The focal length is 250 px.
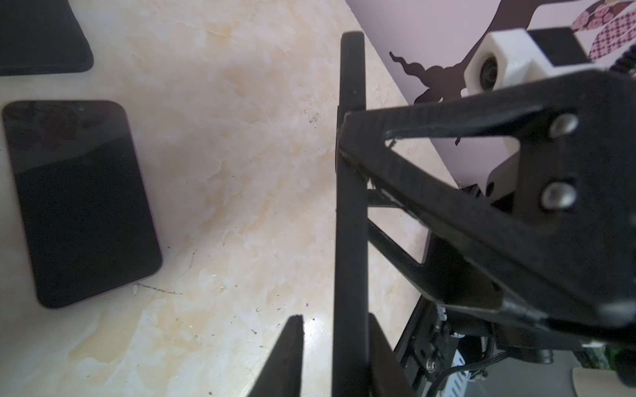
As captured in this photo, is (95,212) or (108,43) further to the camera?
(108,43)

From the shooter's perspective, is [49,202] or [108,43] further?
[108,43]

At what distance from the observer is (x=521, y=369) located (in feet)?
1.473

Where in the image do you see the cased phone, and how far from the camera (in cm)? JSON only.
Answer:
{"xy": [348, 205], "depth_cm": 8.2}

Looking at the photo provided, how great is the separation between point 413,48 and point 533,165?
22.27 inches

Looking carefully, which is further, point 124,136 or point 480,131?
point 124,136

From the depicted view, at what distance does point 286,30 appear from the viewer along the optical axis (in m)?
0.384

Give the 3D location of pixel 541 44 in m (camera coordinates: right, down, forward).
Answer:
(0.111, -0.072, 0.116)

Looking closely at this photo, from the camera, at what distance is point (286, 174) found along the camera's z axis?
309 mm

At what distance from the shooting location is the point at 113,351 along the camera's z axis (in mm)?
191

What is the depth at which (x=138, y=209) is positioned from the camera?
21.5 cm

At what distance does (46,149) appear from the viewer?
195 mm

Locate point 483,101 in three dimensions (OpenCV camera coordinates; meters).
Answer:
(0.052, -0.028, 0.075)

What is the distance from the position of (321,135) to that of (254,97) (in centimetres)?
10.2

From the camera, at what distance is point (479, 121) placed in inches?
2.95

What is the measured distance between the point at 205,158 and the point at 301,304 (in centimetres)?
17.5

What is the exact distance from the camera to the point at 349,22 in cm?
48.5

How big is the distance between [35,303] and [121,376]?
0.072 m
